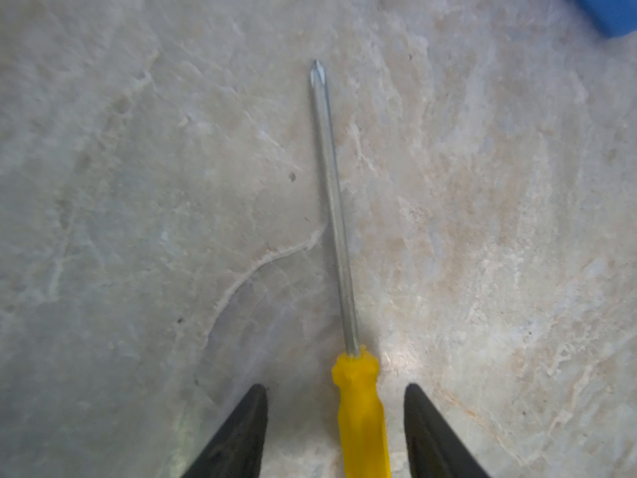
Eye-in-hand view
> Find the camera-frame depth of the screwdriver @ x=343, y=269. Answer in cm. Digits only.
10
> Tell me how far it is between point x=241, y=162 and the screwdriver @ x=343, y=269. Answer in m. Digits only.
0.05
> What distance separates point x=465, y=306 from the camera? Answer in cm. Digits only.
11
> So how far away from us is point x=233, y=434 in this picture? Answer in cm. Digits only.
7
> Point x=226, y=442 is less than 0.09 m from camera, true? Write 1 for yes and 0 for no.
1
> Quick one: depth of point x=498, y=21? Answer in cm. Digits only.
10
